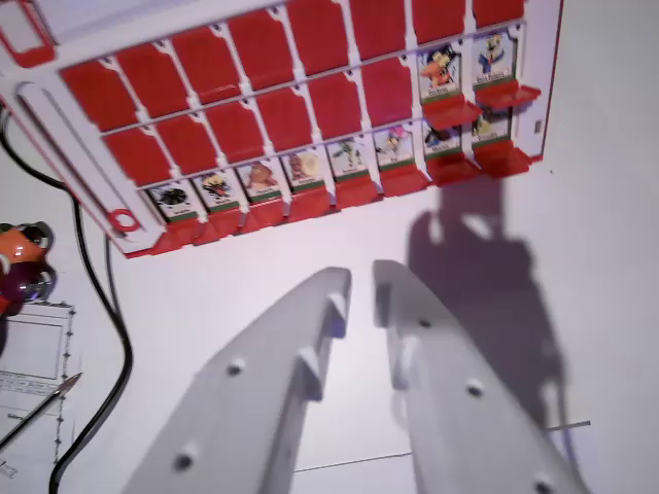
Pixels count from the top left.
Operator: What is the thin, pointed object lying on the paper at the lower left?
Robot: A pen or pencil
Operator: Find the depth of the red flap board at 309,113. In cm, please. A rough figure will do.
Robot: 21 cm
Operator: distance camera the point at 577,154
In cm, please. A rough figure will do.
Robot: 25 cm
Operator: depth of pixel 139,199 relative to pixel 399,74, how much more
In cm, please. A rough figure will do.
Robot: 4 cm
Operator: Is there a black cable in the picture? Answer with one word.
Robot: Yes
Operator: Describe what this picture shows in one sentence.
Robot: A gripper with two pale fingers reaches over a white surface toward a game board with rows of red flaps, some of them open to show picture cards, with a cable and a printed sheet off to the left.
